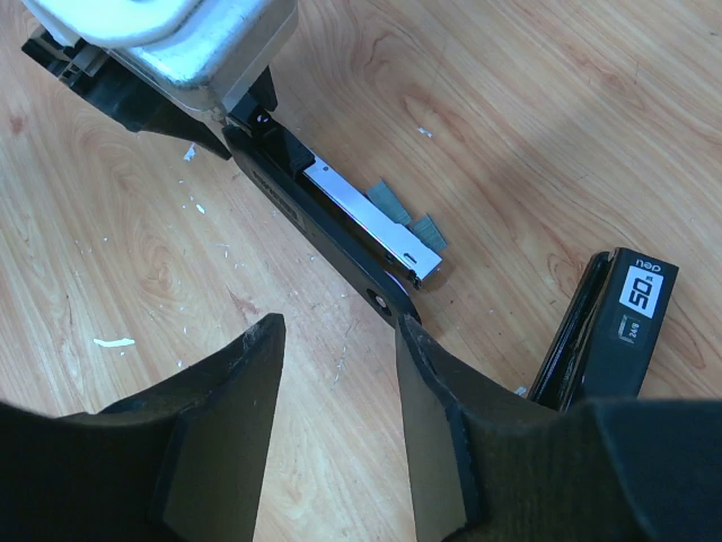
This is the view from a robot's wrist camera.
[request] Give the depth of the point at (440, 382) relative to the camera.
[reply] 8.9 cm
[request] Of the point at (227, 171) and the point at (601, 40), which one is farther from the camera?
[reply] the point at (227, 171)
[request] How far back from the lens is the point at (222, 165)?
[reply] 29.0 cm
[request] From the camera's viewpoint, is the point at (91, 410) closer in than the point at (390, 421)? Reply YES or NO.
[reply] NO
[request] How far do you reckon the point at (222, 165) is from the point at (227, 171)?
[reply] 0.6 cm
